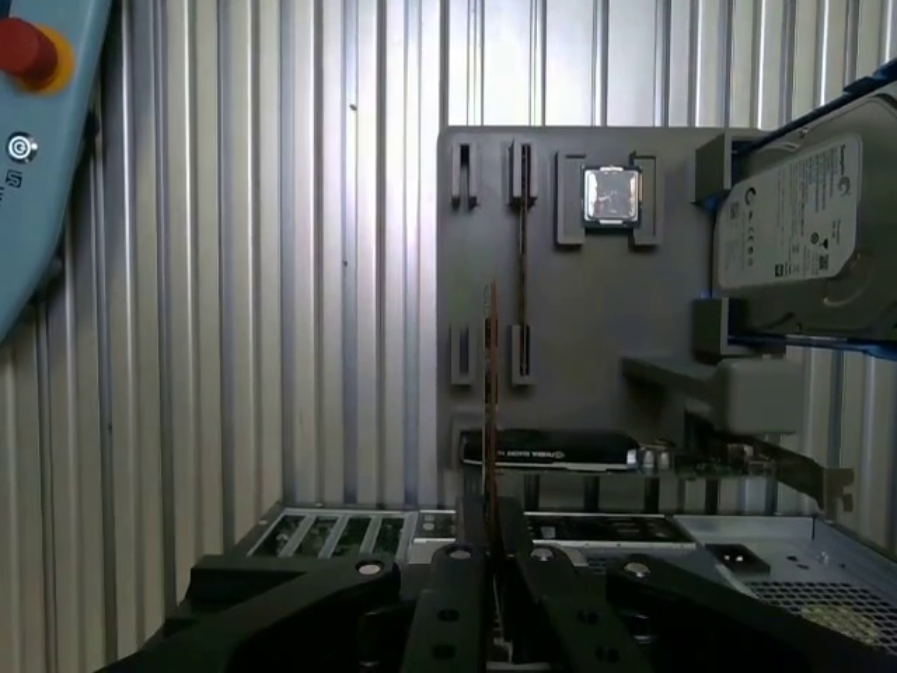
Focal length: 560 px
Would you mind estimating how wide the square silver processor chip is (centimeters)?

3.5 cm

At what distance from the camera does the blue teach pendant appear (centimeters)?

30.6 cm

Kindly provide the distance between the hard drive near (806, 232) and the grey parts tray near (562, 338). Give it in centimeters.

14.1 cm

